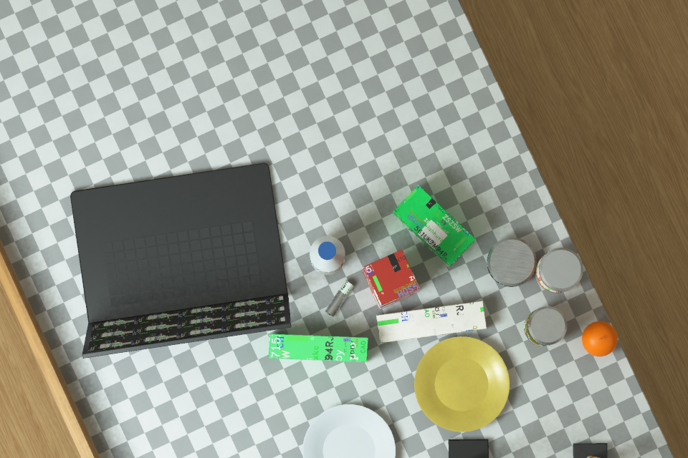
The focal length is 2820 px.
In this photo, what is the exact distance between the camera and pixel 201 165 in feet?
16.163

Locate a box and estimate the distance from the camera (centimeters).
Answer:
(433, 226), 484.4 centimeters

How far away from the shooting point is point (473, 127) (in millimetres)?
4931

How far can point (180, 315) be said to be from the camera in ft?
15.926

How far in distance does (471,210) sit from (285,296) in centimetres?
35.9

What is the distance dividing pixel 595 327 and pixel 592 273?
2.360ft

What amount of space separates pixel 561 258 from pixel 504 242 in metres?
0.124

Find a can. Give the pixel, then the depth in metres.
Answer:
[545,326], 4.788 metres

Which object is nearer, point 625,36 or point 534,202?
point 534,202

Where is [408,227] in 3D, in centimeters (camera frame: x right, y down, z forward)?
(11.1, -0.2, 489.6)

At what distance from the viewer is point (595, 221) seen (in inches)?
219.63

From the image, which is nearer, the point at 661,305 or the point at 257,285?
the point at 257,285

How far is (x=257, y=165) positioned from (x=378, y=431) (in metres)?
0.508

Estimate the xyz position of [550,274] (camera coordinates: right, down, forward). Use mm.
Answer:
(351, 78, 4805)

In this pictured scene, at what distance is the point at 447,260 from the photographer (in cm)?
484.0

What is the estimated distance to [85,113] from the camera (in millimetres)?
4932

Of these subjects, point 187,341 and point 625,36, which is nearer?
point 187,341

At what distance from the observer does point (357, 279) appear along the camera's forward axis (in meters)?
4.914

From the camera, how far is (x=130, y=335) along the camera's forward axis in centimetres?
476.0
